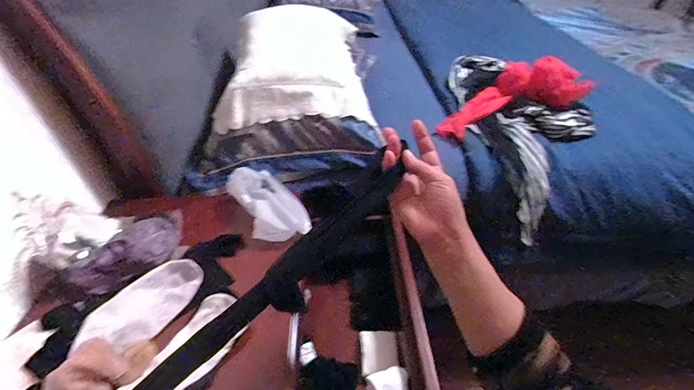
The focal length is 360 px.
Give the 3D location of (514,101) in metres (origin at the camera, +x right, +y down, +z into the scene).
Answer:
(0.432, -0.241, 0.927)

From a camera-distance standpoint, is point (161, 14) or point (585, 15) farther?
point (585, 15)

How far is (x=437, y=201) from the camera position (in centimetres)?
40.5

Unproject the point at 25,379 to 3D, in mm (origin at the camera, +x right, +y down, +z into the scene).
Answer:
(-436, 251, 487)

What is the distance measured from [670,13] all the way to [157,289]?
6.113 ft

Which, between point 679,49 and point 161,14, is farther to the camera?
point 679,49

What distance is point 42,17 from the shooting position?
561 millimetres

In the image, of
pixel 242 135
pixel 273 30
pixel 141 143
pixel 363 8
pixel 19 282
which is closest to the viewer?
pixel 19 282

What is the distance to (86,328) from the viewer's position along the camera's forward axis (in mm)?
498

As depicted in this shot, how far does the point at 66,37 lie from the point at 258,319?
0.560 metres

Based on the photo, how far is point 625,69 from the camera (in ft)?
4.231

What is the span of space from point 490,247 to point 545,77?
46.9 centimetres

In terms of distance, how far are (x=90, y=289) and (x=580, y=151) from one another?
101.1 cm

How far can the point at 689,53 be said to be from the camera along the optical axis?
1.167 meters

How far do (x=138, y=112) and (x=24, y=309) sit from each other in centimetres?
41.0

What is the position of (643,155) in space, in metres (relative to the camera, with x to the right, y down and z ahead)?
(0.683, -0.091, 0.827)

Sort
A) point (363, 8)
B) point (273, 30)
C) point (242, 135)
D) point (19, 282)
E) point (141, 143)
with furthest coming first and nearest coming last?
1. point (363, 8)
2. point (273, 30)
3. point (242, 135)
4. point (141, 143)
5. point (19, 282)

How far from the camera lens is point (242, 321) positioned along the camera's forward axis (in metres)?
0.547

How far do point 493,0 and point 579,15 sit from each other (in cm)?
48.3

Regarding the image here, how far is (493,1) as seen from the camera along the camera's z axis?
6.377 ft

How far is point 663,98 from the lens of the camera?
101.2 cm

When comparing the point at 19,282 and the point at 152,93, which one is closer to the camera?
the point at 19,282

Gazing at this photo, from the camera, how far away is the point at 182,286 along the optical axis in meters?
0.591
